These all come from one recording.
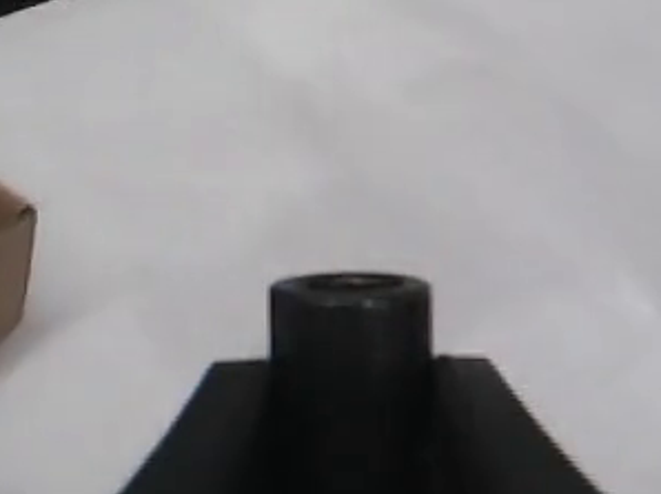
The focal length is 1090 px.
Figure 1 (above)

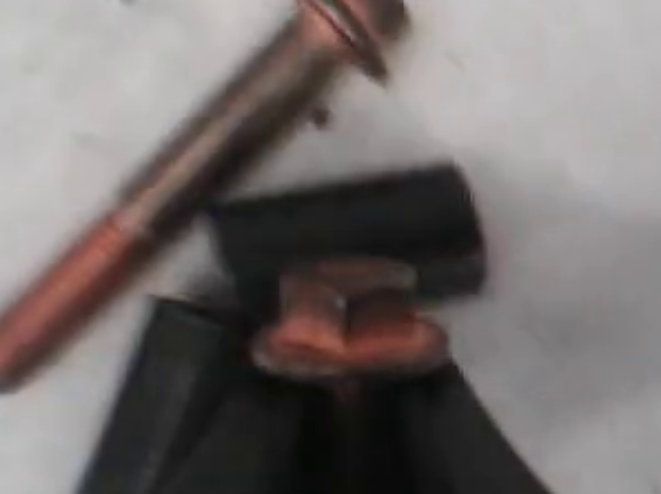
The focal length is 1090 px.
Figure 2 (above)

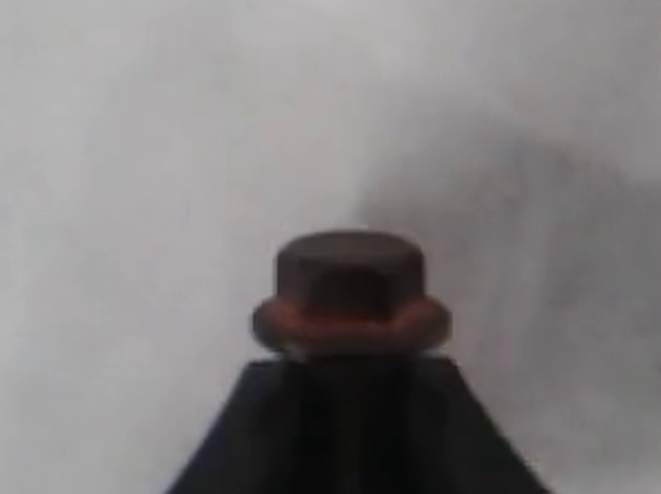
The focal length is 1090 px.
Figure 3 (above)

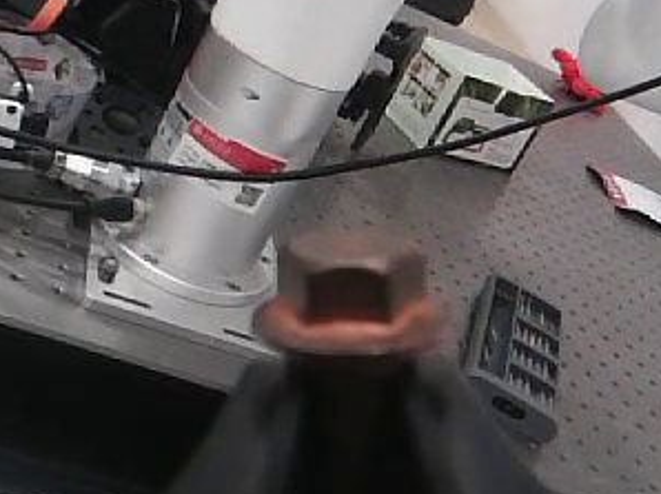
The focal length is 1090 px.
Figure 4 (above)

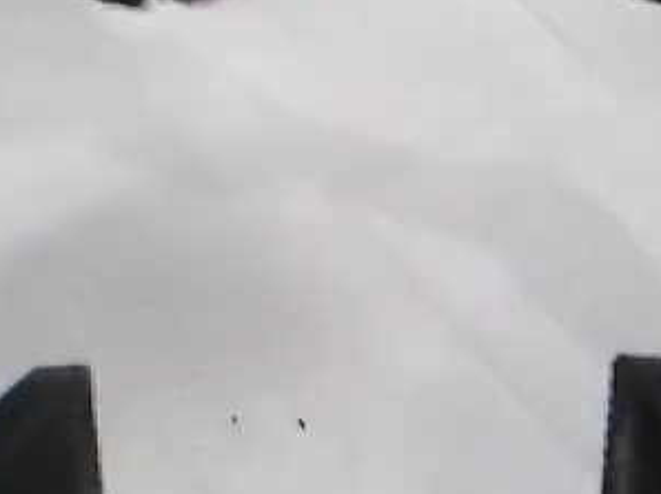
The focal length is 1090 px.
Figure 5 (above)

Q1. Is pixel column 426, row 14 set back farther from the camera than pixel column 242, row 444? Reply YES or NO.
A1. YES

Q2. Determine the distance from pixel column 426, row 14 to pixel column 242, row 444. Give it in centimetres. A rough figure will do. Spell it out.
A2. forty centimetres

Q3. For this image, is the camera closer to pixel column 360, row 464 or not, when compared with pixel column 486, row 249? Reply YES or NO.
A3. YES

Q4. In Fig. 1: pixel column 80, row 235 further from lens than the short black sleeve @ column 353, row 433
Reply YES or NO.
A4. YES

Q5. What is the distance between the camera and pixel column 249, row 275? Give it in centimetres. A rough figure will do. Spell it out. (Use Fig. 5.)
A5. forty-seven centimetres

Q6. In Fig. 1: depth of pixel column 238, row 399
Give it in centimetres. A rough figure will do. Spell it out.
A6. eleven centimetres

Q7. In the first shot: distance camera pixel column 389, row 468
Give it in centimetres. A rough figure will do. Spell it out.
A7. eleven centimetres

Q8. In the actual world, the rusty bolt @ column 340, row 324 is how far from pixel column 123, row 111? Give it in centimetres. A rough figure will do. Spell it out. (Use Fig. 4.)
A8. seventy-one centimetres

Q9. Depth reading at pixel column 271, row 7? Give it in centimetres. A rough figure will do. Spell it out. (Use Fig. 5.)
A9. sixty-three centimetres

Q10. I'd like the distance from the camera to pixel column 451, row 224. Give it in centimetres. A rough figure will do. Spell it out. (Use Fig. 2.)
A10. thirteen centimetres

